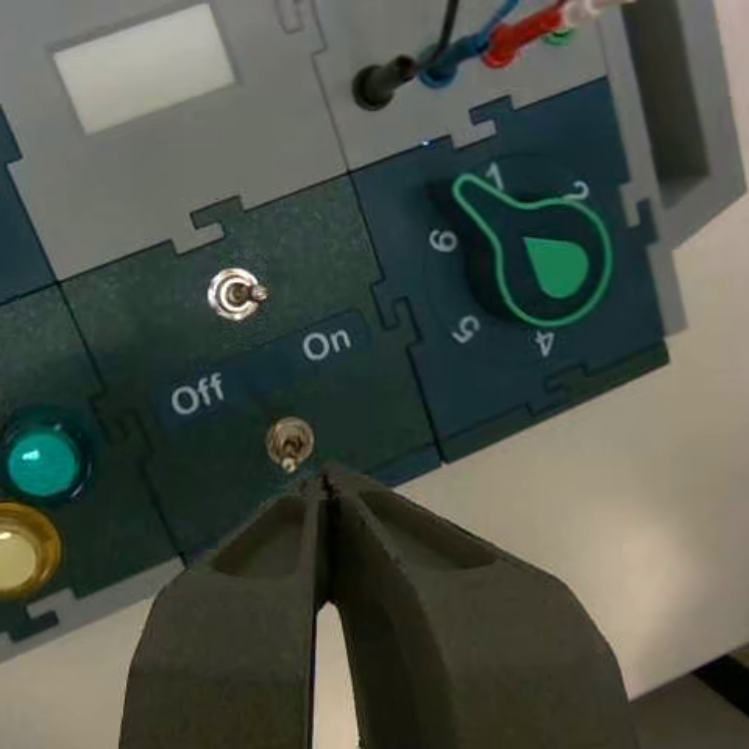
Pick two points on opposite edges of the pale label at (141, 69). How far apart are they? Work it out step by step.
Real span: about 4.9 cm
Endpoints: (69, 95), (222, 40)
Apparent span = sqrt((222 - 69)^2 + (95 - 40)^2) = 163 px
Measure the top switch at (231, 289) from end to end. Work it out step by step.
Real span: about 1.8 cm
Endpoints: (216, 275), (255, 313)
Apparent span = sqrt((255 - 216)^2 + (313 - 275)^2) = 54 px
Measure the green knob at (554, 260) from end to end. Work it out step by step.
Real span: about 5.0 cm
Endpoints: (467, 241), (610, 273)
Apparent span = sqrt((610 - 467)^2 + (273 - 241)^2) = 147 px
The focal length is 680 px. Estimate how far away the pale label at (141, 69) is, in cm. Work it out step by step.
Depth = focal length * real span / apparent span = 680 * 4.9 / 163 = 20.4 cm
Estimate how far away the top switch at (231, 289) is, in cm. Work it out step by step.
Depth = focal length * real span / apparent span = 680 * 1.8 / 54 = 22.7 cm
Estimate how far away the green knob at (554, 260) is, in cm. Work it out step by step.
Depth = focal length * real span / apparent span = 680 * 5.0 / 147 = 23.1 cm
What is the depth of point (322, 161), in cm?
21.8
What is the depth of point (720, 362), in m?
0.362
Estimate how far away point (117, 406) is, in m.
0.219
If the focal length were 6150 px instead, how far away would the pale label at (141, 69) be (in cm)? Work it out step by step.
Depth = focal length * real span / apparent span = 6150 * 4.9 / 163 = 184.9 cm
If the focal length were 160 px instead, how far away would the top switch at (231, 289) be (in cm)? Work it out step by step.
Depth = focal length * real span / apparent span = 160 * 1.8 / 54 = 5.3 cm
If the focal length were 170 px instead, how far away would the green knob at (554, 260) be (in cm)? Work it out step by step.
Depth = focal length * real span / apparent span = 170 * 5.0 / 147 = 5.8 cm
